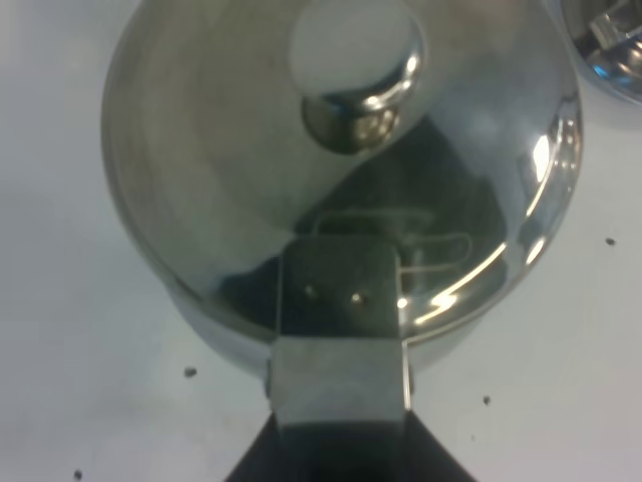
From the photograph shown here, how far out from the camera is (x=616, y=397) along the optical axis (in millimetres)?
252

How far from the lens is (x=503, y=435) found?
251mm

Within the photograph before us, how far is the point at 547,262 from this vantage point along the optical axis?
0.252 meters

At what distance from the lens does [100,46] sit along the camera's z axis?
253mm

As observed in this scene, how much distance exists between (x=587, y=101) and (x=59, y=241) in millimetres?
224

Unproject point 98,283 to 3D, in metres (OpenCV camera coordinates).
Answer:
(-0.090, 0.018, 0.251)

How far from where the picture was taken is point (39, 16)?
25.5 cm

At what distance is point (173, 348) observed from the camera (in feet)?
0.823

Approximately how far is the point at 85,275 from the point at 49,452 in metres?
0.073

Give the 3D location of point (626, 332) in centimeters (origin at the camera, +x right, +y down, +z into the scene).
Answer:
(12.6, 3.9, 25.2)

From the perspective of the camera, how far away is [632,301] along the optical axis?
0.252 metres

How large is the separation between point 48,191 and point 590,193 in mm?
222

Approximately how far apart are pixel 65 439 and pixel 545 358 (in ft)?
0.650

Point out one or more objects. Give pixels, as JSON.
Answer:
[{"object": "hinge", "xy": [336, 292]}, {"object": "lid", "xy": [251, 160]}]

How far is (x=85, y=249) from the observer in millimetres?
252
